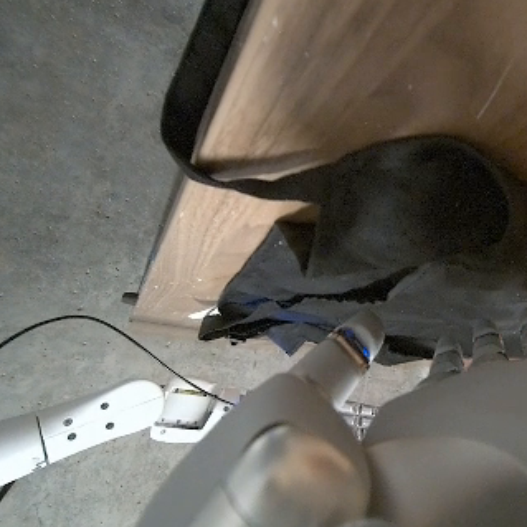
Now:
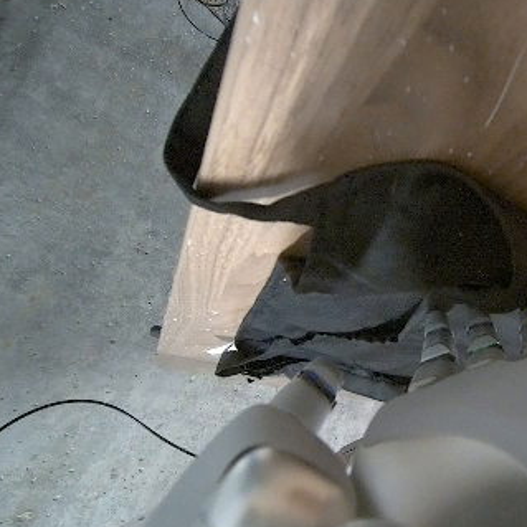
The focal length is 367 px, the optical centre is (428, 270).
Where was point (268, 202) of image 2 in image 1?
[270, 178]
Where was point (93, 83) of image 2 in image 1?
[27, 26]
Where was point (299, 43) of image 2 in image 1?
[313, 45]
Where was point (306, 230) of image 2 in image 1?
[306, 205]
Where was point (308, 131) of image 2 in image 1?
[313, 118]
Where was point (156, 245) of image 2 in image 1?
[117, 208]
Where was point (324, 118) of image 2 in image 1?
[330, 107]
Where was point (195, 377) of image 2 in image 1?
[171, 342]
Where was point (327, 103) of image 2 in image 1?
[334, 95]
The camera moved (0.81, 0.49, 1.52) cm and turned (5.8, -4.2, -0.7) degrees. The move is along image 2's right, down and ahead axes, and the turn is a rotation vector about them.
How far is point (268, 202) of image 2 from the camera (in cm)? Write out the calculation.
In image 1: (270, 178)
Lens distortion: small, but non-square pixels can throw off triangulation
Estimated depth ≈ 14.5 cm
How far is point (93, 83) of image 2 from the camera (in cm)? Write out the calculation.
In image 1: (27, 26)
Lens distortion: small, but non-square pixels can throw off triangulation
Estimated depth ≈ 85.4 cm
